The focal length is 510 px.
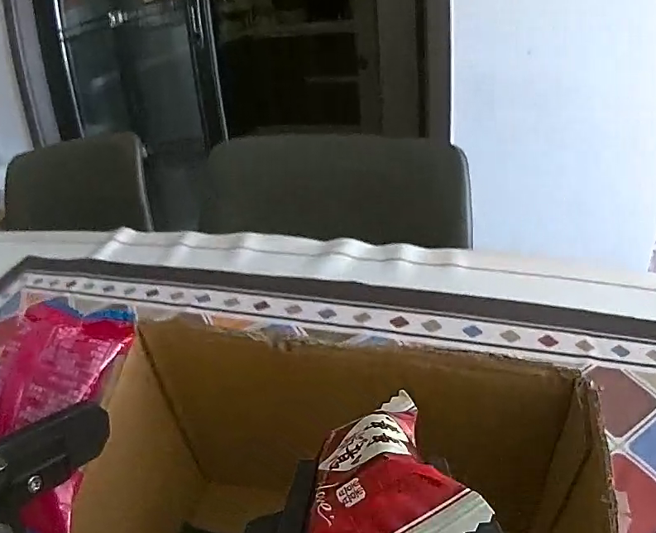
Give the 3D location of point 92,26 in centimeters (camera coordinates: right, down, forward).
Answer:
(-83.5, -86.6, 152.8)

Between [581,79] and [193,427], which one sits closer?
[193,427]

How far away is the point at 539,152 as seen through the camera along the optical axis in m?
1.197

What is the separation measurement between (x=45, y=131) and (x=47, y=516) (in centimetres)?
199.5

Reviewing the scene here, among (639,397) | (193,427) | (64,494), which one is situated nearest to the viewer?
(64,494)

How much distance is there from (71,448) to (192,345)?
13.0cm

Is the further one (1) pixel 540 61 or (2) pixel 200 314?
(1) pixel 540 61

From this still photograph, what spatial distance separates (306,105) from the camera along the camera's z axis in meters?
3.297

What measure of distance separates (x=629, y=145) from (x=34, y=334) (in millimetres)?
1320

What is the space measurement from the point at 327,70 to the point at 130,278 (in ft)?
9.340

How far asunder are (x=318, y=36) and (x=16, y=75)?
196.7cm

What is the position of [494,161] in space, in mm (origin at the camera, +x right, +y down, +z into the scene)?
(420, -278, 1250)

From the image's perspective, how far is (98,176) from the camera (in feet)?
2.764

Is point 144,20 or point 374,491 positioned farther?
point 144,20

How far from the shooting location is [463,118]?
121.6cm

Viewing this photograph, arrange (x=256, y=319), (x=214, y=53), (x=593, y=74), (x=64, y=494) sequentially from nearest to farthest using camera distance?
1. (x=64, y=494)
2. (x=256, y=319)
3. (x=593, y=74)
4. (x=214, y=53)

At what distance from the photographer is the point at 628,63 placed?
1.003 m

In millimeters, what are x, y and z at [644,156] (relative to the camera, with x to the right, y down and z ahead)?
(790, -309, 1101)

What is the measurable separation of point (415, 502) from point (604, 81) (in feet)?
4.139

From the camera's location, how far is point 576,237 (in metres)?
1.276

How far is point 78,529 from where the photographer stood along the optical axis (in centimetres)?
20.0

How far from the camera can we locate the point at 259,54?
3224 mm

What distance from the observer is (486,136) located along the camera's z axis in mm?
1221
